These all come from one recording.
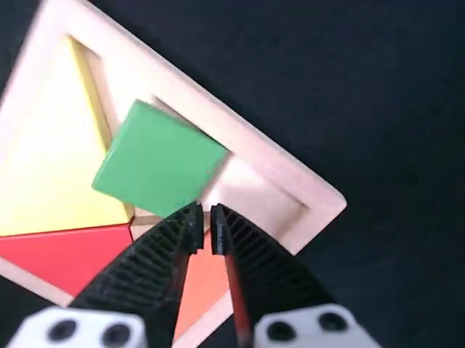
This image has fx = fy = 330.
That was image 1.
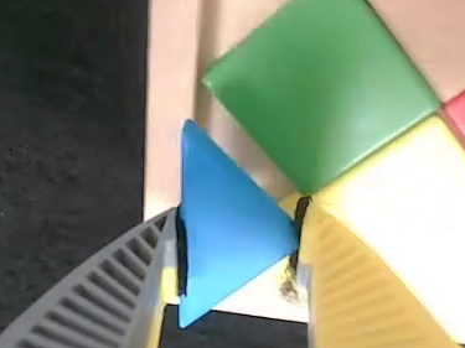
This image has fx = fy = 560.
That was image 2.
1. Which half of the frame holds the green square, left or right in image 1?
left
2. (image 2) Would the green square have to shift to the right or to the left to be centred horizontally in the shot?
left
